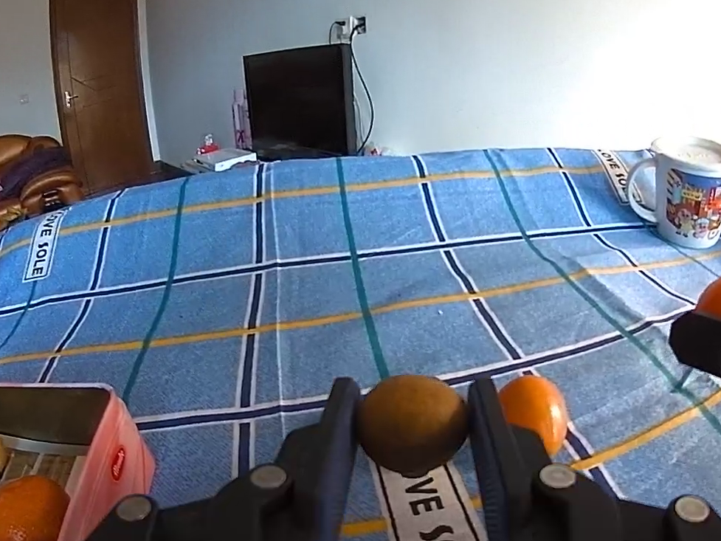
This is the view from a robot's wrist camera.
* **estimated width of the dark brown fruit at [411, 424]:** 26 millimetres
* **the dark brown fruit at [411, 424] distance to camera:** 102 millimetres
* **the mug at [694, 170] range from camera:** 351 millimetres
* **direct distance the dark brown fruit at [411, 424]–the mug at [694, 170]:** 384 millimetres
